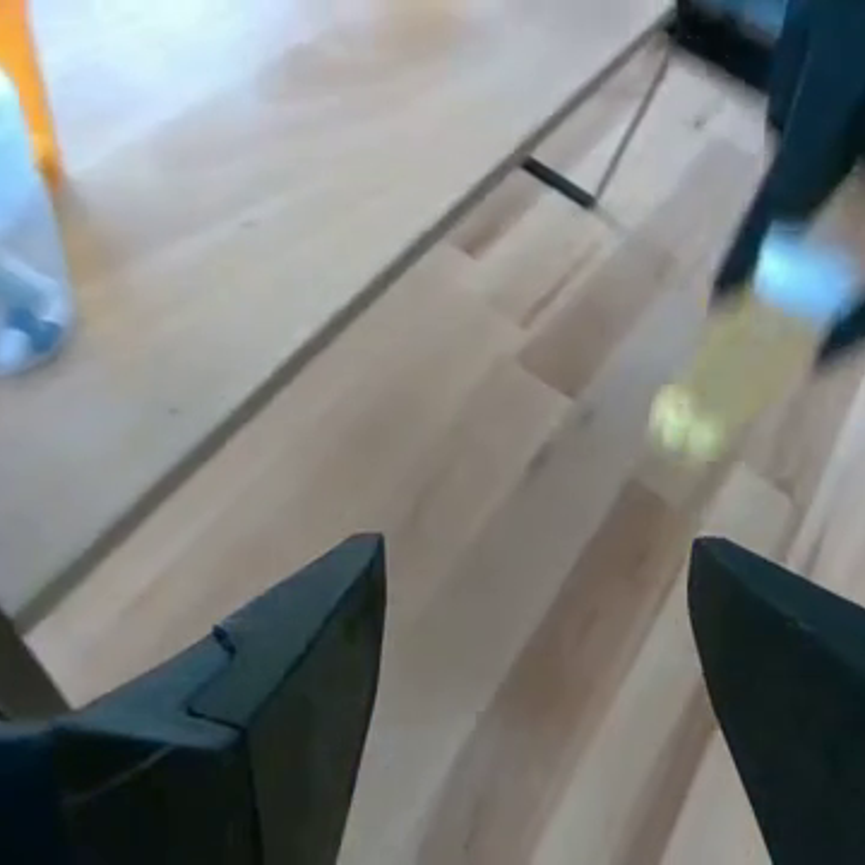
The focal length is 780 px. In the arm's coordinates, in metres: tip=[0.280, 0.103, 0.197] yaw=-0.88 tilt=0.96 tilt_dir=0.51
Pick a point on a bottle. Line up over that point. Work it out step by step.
Bottle: at (8, 44)
Spot straight below the gripper: (363, 810)
Gap right in the picture ≈ -0.113 m
Gap up in the picture ≈ 0.123 m
Picture right, in the arm's axes = (cos(yaw), sin(yaw)) = (cos(-0.88), sin(-0.88)) = (0.637, -0.771)
Picture up, in the arm's axes = (-sin(yaw), cos(yaw)) = (0.771, 0.637)
Move = gap right × picture right + gap up × picture up = -0.113 × (0.637, -0.771) + 0.123 × (0.771, 0.637) = (0.023, 0.165) m
Goal = tip + move = (0.280, 0.103) + (0.023, 0.165) = (0.303, 0.268) m
Length of the move = √(0.023² + 0.165²) = 0.167 m
Already lined up (within 0.02 m)? 0.167 ≥ 0.02, so no
